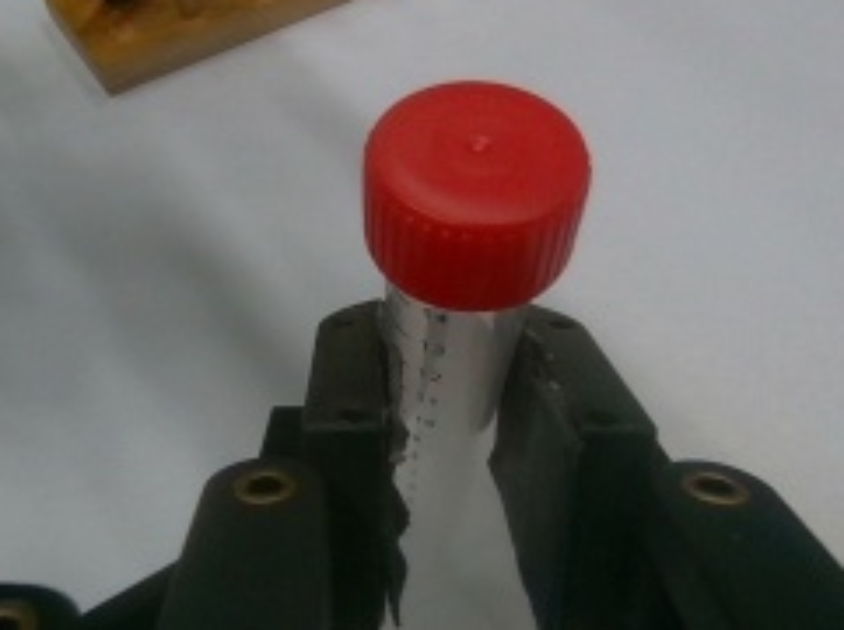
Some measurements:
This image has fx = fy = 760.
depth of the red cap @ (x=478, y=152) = 5.7 cm
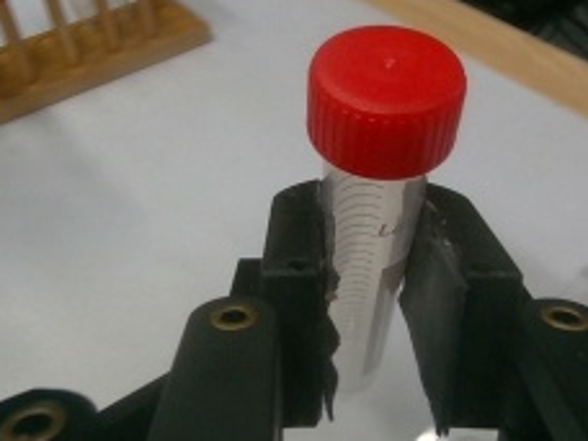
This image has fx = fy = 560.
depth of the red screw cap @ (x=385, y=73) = 6.1 cm
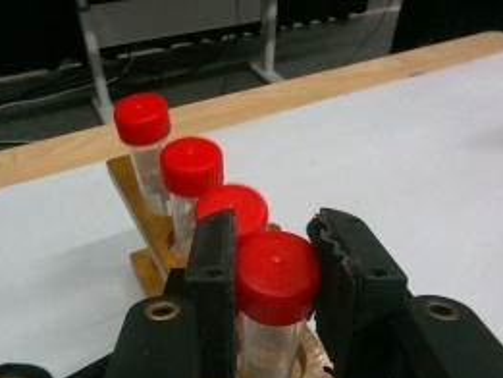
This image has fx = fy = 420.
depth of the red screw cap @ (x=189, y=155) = 13.8 cm
